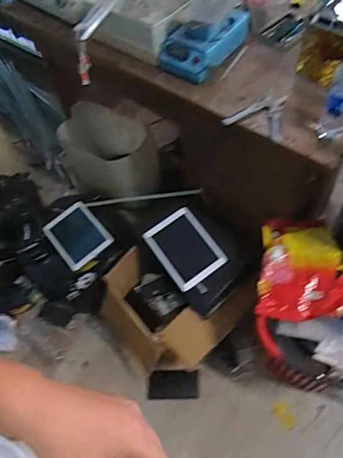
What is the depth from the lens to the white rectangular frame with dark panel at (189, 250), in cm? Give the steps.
Edges: (163, 219), (206, 278)
Physical size across the view ≈ 23.4 cm
Apparent size = √((206 - 163)² + (278 - 219)²) = 73 px
Focal length ≈ 420 px
Distance from the camera = focal length · physical size / apparent size = 420 · 23.4 / 73 = 134.6 cm
